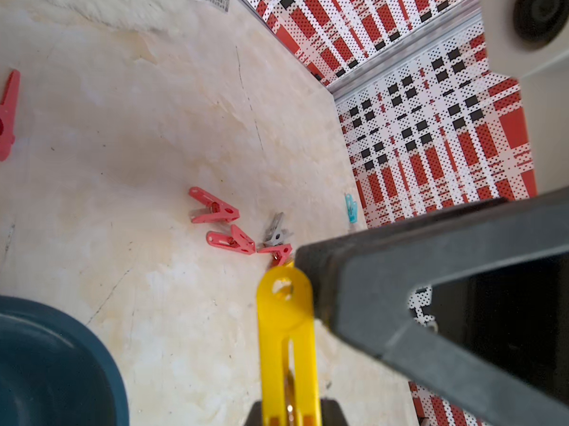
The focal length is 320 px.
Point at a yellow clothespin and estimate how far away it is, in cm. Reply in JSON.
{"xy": [293, 422], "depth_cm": 6.8}
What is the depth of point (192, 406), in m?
0.231
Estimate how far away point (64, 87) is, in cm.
21.9
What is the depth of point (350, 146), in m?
0.784
